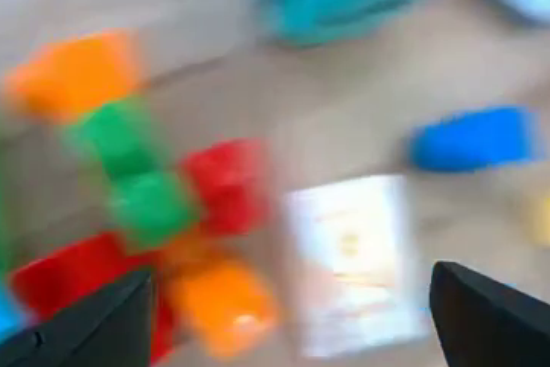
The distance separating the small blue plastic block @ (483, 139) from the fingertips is twenty-one centimetres.
